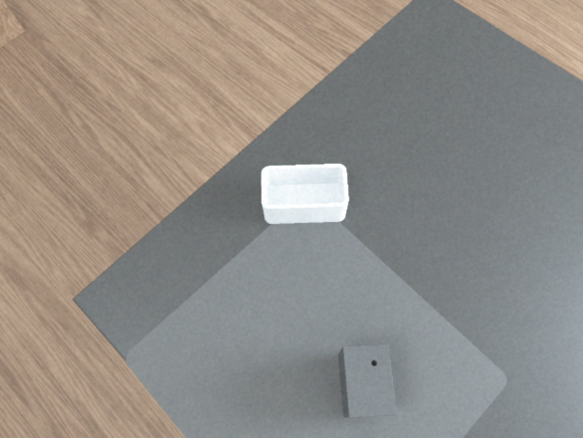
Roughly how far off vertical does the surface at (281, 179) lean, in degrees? 0
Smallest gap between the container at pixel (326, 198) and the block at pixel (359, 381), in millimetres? 170
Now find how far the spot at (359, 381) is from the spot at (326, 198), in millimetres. 249
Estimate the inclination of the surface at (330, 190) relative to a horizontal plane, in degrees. 0
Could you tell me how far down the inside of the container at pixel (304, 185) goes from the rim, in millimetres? 47
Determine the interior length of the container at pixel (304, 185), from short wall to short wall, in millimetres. 99
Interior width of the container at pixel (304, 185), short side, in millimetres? 51
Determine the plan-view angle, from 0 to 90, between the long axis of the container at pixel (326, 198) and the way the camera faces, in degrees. 89
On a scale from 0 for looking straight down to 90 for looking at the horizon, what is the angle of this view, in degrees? 22
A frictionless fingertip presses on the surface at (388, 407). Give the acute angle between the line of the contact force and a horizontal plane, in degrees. 90
